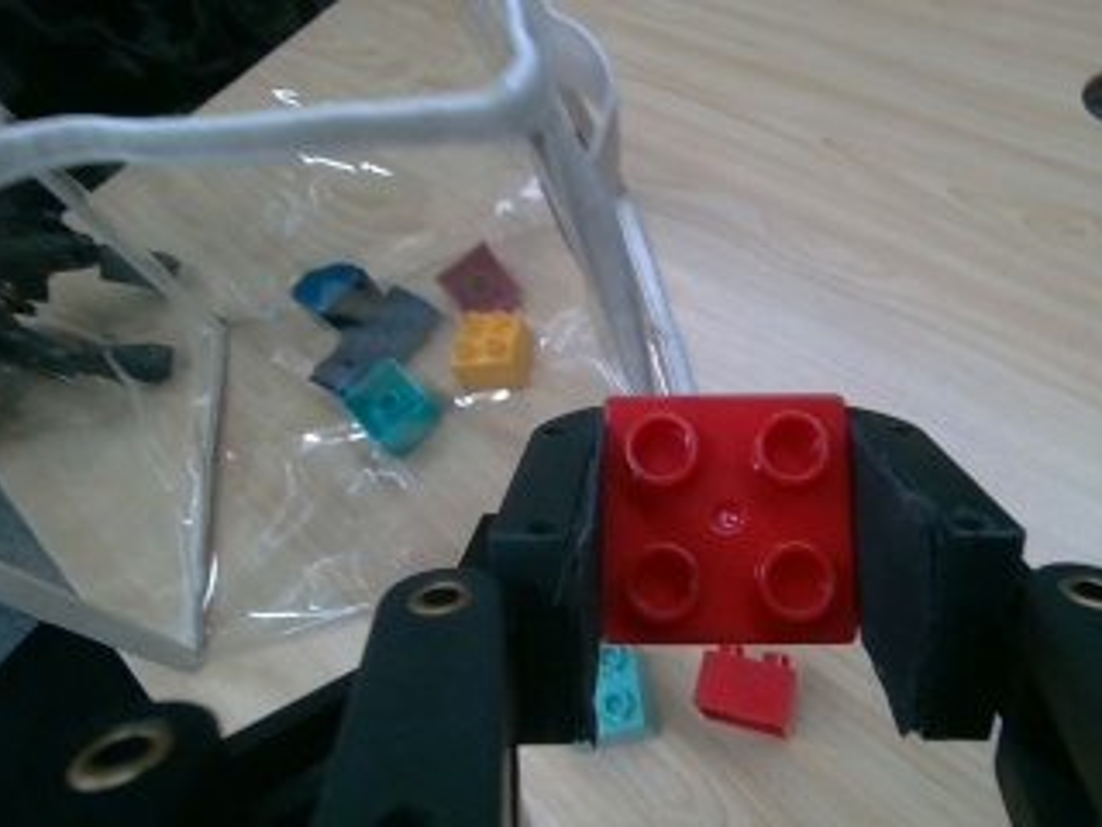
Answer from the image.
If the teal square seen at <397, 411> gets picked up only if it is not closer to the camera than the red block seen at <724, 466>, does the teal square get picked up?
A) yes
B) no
A
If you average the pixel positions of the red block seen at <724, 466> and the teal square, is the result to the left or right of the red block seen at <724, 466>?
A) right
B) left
B
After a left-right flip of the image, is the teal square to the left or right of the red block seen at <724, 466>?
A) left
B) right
B
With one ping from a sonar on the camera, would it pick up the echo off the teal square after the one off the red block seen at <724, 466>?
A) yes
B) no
A
